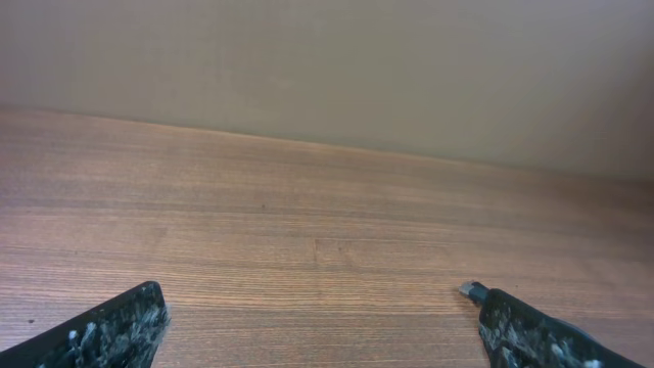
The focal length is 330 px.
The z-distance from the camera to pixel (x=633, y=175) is 785 mm.
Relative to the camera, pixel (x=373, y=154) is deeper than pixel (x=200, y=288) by 334 mm.
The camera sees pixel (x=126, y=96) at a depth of 558 mm.
